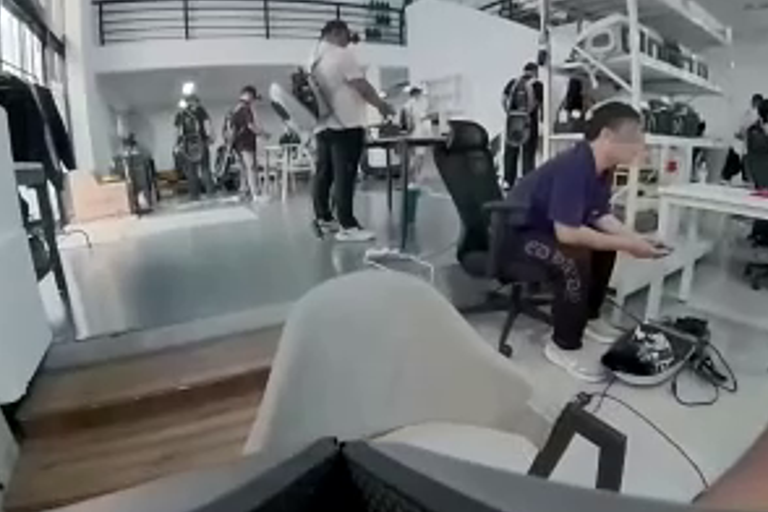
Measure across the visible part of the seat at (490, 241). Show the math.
Actual size ~ 98.9 cm
Edges: (448, 137), (520, 314)
Size in the image = sqrt((520 - 448)**2 + (314 - 137)**2) = 191 px
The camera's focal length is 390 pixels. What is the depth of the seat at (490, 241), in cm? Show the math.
Depth = focal length * actual size / size in the image = 390 * 98.9 / 191 = 201.9 cm
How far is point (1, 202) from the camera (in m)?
1.200
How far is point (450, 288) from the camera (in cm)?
212.5
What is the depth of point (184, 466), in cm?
106.3
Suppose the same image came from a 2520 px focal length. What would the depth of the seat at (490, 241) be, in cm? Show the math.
Depth = focal length * actual size / size in the image = 2520 * 98.9 / 191 = 1304.9 cm
